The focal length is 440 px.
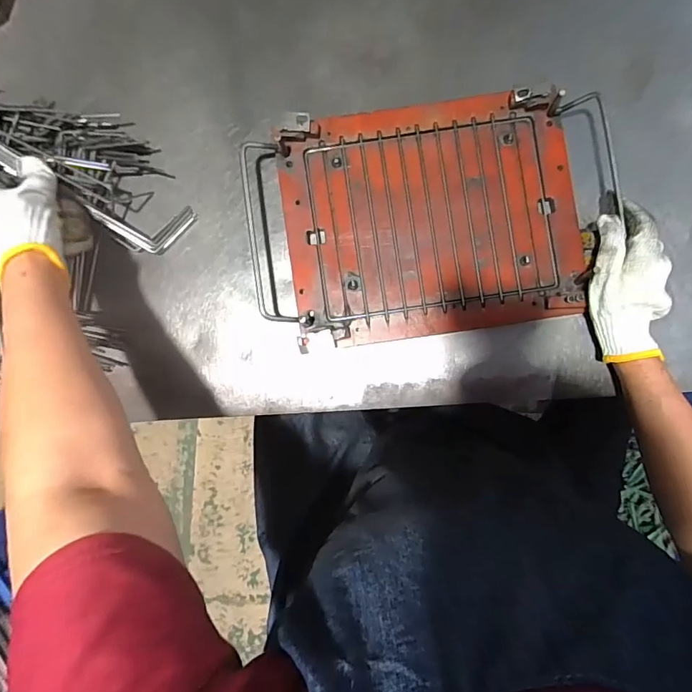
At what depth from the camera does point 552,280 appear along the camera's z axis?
1.445 feet

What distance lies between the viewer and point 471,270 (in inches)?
17.77

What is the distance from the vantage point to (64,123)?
0.49m

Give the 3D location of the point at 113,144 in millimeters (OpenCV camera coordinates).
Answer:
(-235, -207, 493)

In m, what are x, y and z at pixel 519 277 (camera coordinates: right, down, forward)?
(0.182, -0.071, 0.444)

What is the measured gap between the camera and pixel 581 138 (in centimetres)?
46.4

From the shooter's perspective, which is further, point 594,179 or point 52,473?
point 594,179

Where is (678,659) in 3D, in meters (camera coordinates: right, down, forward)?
(0.167, 0.157, 0.202)

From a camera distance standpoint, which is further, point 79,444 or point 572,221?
point 572,221

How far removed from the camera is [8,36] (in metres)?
0.54

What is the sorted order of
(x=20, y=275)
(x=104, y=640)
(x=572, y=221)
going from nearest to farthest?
1. (x=104, y=640)
2. (x=20, y=275)
3. (x=572, y=221)

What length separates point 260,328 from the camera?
19.29 inches

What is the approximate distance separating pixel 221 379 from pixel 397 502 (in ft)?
0.84

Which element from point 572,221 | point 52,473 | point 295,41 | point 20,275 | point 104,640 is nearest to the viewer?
point 104,640

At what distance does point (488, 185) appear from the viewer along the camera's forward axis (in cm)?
45.4

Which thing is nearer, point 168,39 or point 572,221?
point 572,221

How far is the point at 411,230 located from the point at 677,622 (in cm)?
38.1

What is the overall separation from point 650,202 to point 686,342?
0.496 ft

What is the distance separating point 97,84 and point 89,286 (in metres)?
0.23

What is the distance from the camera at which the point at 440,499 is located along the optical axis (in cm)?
32.8

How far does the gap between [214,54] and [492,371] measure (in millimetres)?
458

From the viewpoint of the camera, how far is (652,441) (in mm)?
371

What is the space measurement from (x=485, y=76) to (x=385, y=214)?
0.592ft
